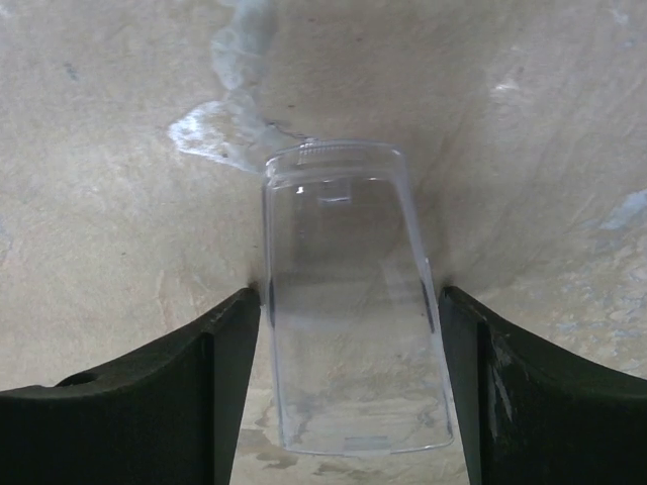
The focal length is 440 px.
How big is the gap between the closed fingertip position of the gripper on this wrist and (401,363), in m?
0.045

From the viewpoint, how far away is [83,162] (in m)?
0.123

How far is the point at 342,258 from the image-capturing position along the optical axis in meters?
0.140

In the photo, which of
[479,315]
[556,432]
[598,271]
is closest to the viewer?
[556,432]

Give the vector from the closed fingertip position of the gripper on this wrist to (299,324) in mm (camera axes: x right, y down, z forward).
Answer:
(-17, 12, 12)

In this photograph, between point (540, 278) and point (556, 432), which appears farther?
point (540, 278)

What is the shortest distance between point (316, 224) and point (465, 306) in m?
0.049

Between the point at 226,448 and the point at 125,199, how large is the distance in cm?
7.4

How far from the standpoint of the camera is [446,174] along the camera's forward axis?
119mm

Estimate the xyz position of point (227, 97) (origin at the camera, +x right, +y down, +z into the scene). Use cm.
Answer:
(-2.3, -3.5, 10.9)

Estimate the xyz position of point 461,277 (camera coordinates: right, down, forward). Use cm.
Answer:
(4.6, 1.2, 14.2)

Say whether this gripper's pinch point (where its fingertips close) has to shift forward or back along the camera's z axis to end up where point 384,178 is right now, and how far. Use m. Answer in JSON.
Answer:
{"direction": "back", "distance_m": 0.029}

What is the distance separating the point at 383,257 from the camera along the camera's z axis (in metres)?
0.138

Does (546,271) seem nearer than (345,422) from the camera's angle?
Yes

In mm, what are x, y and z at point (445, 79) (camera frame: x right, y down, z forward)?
(29, -39, 102)

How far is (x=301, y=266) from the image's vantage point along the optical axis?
14.3 cm

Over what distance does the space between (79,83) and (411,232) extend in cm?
9.5

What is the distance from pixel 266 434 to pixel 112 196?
14.2 cm

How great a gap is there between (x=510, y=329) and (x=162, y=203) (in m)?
0.100

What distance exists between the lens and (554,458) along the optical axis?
0.063m

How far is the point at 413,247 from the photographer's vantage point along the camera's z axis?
0.135 meters

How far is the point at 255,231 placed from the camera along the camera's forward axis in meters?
0.135

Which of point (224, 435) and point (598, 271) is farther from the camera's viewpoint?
point (598, 271)

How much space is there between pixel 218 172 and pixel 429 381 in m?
0.121

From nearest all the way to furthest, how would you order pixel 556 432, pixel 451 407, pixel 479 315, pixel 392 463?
1. pixel 556 432
2. pixel 479 315
3. pixel 451 407
4. pixel 392 463

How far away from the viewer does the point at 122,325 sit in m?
0.167

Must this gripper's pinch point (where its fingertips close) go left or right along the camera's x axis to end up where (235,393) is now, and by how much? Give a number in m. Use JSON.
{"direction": "left", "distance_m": 0.032}
